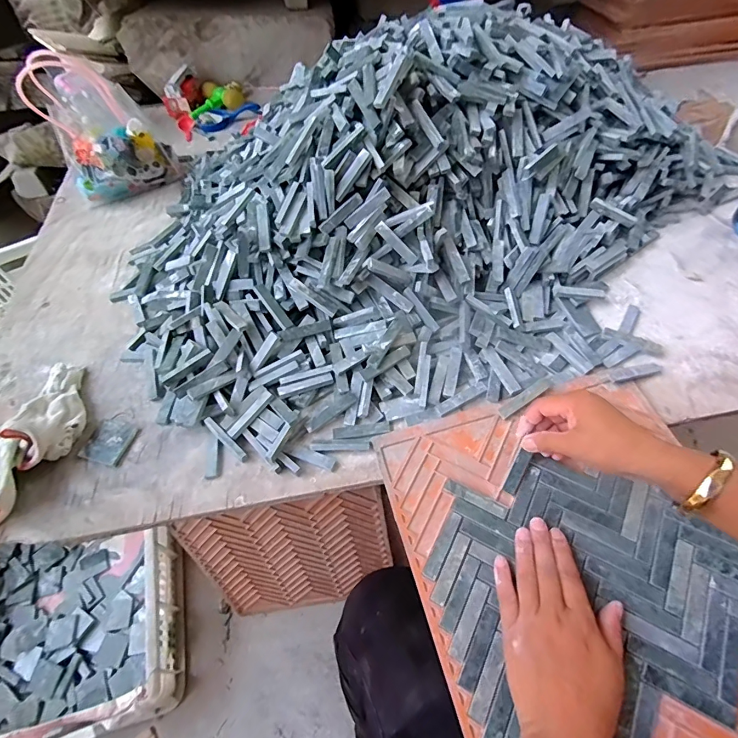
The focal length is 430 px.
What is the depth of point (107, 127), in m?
0.634
